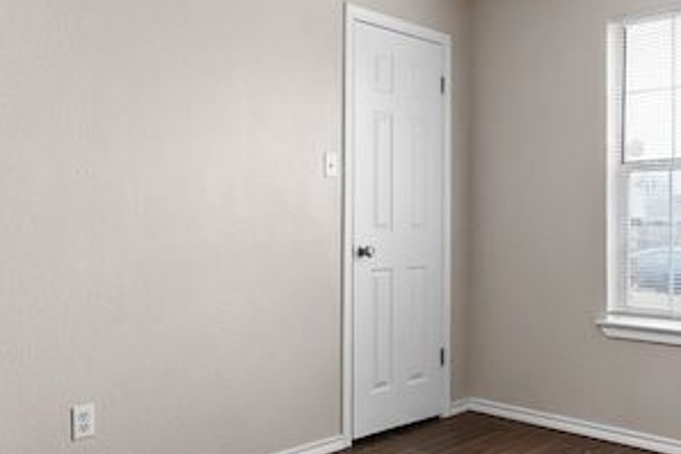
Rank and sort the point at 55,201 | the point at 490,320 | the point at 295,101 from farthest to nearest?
the point at 490,320 > the point at 295,101 > the point at 55,201

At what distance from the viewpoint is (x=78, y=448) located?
9.85ft

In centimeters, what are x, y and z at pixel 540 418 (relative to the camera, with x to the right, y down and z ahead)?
(112, 107, 399)

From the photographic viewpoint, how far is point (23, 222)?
2885mm

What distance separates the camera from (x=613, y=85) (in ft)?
12.0

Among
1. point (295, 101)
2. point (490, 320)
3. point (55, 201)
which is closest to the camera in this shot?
point (55, 201)

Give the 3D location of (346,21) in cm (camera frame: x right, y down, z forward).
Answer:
(4, -104, 378)

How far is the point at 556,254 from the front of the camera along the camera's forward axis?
12.8ft

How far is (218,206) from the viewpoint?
11.1 ft

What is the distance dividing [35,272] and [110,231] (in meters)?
0.30

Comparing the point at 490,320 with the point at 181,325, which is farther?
the point at 490,320

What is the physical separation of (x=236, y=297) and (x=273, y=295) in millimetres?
192

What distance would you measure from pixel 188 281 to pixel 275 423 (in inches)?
31.6

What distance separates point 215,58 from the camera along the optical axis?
335cm

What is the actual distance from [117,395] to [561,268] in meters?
2.22

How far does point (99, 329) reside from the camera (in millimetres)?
3055

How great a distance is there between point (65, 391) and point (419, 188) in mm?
2008

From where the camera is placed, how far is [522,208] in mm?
4090

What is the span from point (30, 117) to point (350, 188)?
1.47 metres

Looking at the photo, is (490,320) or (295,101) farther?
(490,320)

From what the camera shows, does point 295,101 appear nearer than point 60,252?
No

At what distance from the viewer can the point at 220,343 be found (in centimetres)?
338

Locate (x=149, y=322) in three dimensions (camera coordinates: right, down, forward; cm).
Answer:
(-73, 38, 318)
